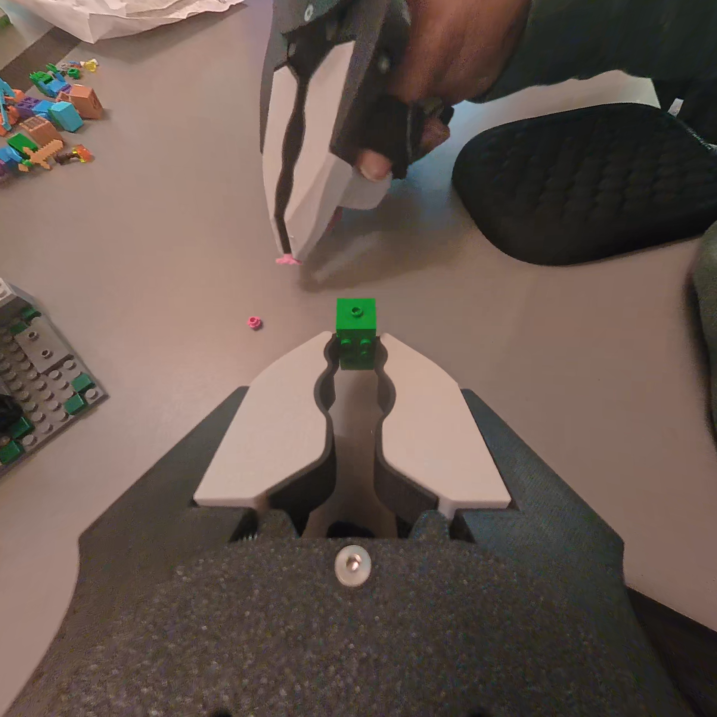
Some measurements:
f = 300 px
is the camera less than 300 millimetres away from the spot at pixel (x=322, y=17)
yes

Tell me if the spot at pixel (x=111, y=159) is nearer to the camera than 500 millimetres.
yes

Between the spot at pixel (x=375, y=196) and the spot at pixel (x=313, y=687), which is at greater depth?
spot at pixel (x=375, y=196)

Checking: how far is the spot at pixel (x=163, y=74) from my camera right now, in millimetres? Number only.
289

